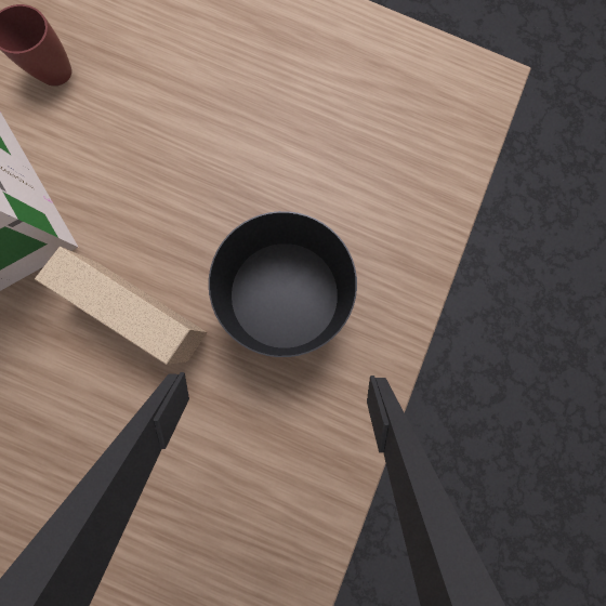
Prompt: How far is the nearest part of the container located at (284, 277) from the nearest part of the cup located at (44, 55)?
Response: 26.3 centimeters

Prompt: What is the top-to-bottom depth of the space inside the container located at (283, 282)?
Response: 6.3 centimeters

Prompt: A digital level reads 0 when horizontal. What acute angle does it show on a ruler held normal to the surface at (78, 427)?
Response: 90 deg

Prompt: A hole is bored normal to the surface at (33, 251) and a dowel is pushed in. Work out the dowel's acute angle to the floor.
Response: 0 deg

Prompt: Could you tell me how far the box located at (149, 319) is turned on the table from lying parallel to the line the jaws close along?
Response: 31 deg

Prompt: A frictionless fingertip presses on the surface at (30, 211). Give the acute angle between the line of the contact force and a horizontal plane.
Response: 0 deg

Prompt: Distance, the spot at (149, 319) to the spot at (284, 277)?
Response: 12.5 centimeters

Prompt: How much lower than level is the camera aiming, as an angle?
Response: 82 deg

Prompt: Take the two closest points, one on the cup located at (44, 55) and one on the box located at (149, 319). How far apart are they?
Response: 19.3 centimeters

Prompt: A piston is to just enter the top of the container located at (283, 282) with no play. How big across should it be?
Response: 11.3 centimeters

